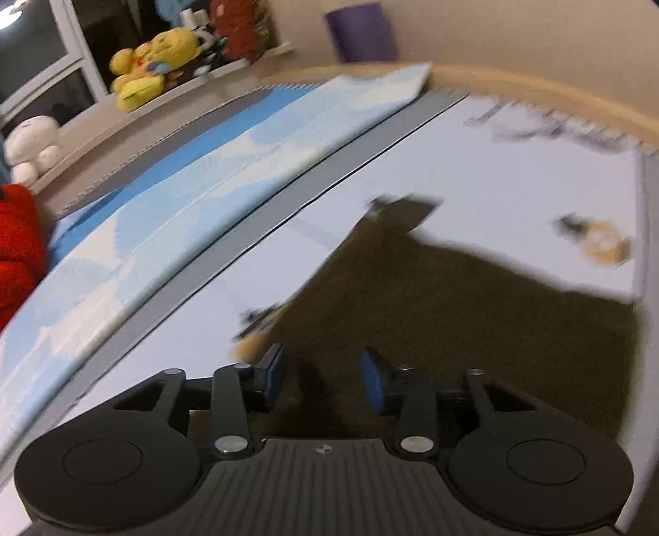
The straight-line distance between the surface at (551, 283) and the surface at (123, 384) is 32 cm.
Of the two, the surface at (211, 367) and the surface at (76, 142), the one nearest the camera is the surface at (211, 367).
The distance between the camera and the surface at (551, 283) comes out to 17 cm.
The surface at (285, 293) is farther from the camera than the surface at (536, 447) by 18 cm.
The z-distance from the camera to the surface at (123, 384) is 20 cm.
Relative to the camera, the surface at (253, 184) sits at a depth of 35 cm.
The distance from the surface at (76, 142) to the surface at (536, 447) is 113 cm.
